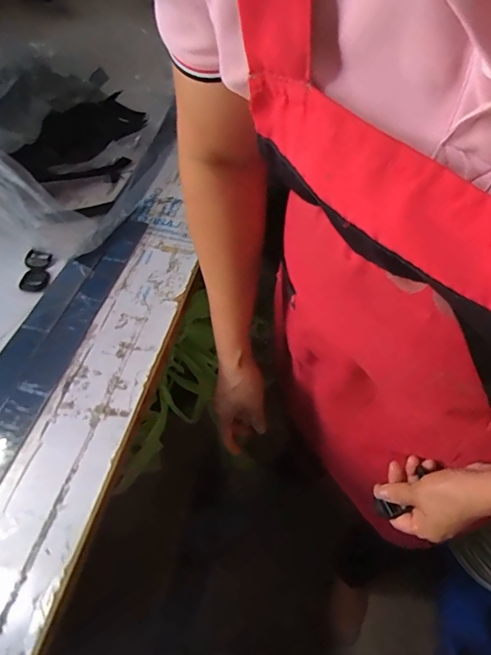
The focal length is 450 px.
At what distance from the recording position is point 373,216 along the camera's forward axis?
21.3 centimetres

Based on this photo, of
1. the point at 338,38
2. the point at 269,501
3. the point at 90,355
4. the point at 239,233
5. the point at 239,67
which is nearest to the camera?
the point at 338,38

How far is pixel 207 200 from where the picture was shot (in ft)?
1.373

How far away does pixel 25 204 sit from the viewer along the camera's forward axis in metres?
0.525

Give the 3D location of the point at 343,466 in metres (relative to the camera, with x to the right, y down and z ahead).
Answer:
(0.127, 0.180, 0.578)

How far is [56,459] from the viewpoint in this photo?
410mm

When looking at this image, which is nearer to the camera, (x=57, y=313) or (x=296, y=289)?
(x=296, y=289)

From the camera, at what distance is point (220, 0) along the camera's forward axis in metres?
0.211

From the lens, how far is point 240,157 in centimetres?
39.8

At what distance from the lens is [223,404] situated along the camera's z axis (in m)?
0.531

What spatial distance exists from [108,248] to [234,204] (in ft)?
0.761

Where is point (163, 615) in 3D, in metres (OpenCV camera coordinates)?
(-0.159, 0.558, 0.866)

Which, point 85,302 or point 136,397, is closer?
point 136,397

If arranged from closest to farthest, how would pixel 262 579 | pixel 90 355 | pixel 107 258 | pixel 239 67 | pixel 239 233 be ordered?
1. pixel 239 67
2. pixel 239 233
3. pixel 90 355
4. pixel 107 258
5. pixel 262 579

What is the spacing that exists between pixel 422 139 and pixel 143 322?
1.239 ft

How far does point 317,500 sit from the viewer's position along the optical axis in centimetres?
104.7

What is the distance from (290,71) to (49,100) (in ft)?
2.121

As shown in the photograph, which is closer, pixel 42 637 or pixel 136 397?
pixel 42 637

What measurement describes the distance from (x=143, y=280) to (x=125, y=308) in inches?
1.86

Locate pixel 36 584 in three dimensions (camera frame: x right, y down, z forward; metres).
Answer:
(-0.163, 0.200, 0.348)

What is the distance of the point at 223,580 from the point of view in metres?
0.929

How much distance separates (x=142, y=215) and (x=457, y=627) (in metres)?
0.969

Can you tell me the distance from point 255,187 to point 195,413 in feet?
2.419
